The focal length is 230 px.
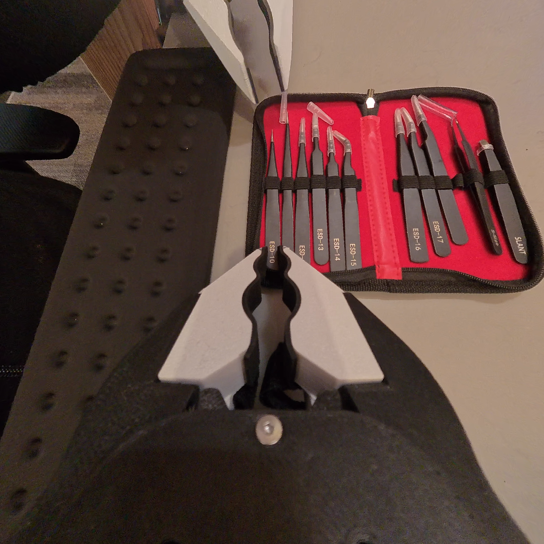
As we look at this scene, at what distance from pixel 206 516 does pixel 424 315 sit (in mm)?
153

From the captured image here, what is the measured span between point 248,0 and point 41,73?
23.0 cm

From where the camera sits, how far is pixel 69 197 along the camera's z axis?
20.9 centimetres

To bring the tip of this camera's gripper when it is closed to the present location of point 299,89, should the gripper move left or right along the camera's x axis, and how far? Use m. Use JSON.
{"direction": "right", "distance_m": 0.025}

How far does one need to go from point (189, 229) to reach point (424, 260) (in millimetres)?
156

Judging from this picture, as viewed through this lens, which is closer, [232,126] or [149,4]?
[232,126]

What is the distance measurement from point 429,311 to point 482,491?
119 millimetres

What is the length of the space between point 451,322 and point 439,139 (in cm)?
14.0

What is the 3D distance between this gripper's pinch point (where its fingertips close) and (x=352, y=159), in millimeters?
97

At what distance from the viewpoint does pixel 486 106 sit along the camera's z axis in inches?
7.02

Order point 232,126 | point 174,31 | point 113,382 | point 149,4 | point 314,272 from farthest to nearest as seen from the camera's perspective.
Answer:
point 149,4 > point 174,31 > point 232,126 > point 314,272 > point 113,382

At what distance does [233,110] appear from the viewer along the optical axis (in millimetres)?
203

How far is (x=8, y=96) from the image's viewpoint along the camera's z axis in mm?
1249

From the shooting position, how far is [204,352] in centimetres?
7.0

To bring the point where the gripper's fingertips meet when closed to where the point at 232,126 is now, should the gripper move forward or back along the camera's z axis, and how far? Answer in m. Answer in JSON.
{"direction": "forward", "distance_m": 0.046}

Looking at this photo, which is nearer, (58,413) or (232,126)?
(58,413)

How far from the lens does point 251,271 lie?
108mm

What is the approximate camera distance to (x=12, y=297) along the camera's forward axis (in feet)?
0.50

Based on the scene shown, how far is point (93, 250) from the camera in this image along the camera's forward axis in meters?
0.15

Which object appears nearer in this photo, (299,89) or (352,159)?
(352,159)

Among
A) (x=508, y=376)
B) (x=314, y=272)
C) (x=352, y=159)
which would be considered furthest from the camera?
(x=352, y=159)

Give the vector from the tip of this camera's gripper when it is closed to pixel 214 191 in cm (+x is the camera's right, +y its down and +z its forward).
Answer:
(-4.3, -4.4, 1.4)

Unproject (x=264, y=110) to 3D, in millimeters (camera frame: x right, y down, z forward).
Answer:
(-6, -137, 193)

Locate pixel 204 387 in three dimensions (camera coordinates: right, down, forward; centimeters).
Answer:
(-1.8, 3.1, 6.2)

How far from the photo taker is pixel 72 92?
1.26 metres

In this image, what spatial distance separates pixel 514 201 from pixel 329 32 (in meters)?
0.23

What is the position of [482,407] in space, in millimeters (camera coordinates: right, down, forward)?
(120, 77, 130)
